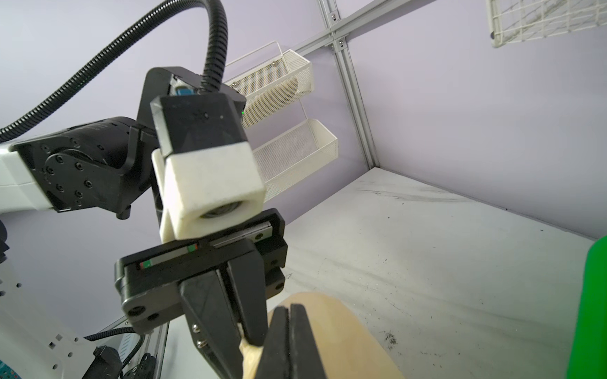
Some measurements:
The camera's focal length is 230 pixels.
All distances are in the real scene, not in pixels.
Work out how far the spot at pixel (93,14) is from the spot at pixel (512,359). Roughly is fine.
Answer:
Approx. 86 centimetres.
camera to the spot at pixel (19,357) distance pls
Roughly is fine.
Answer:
Approx. 28 centimetres.
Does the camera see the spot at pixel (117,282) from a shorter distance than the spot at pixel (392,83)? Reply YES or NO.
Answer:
YES.
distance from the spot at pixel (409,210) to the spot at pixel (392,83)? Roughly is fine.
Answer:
Approx. 29 centimetres.
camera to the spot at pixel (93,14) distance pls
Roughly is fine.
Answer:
Approx. 44 centimetres.
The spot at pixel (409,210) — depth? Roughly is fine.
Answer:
Approx. 55 centimetres.
